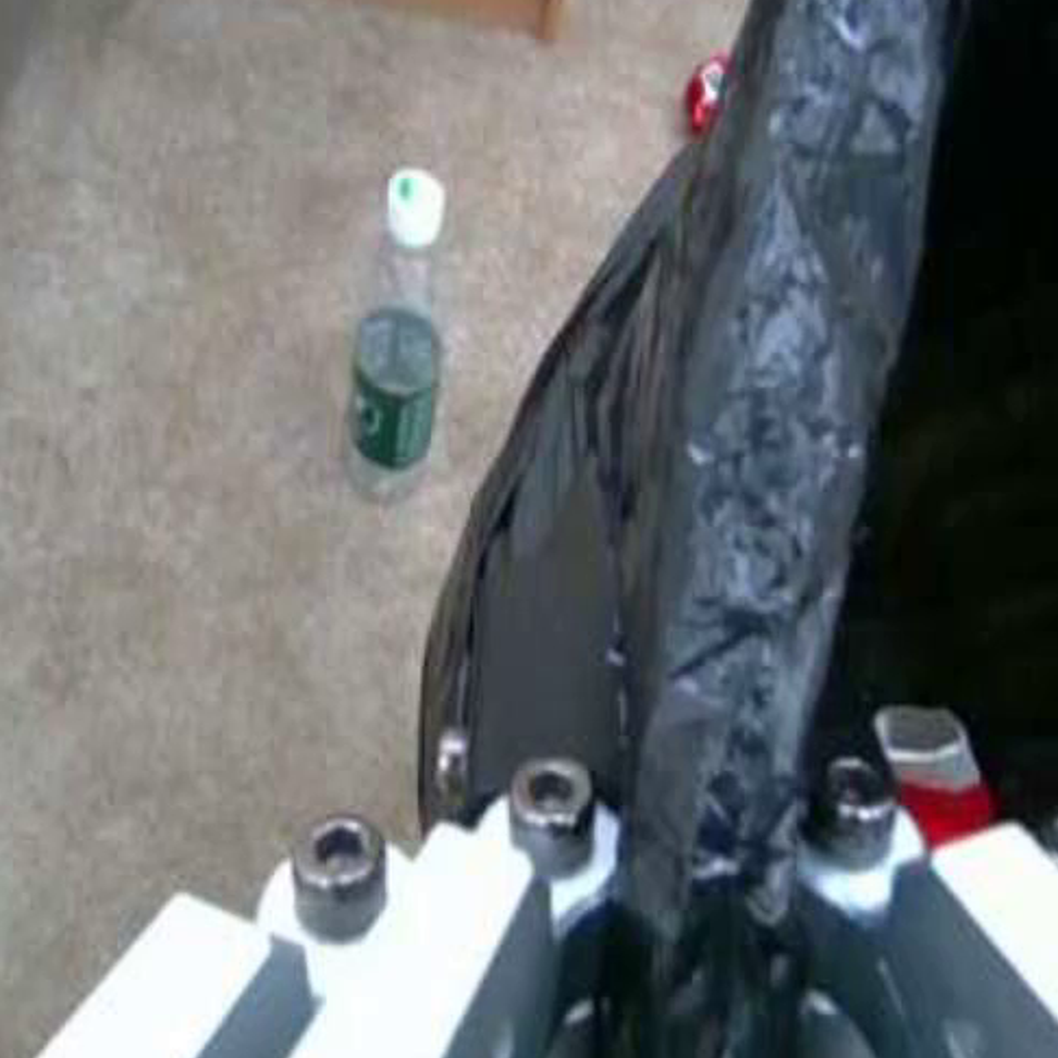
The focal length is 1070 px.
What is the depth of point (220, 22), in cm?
92.4
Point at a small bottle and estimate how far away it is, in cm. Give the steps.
Position in the image: (395, 340)
Edges: (356, 331), (439, 337)
Size in pixels = √((439 − 356)² + (337 − 331)²) = 83 px
Real size ≈ 5.1 cm
Depth = focal length × real size ÷ size in pixels = 1070 × 5.1 ÷ 83 = 65.7 cm
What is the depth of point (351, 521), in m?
0.703
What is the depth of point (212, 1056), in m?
0.074
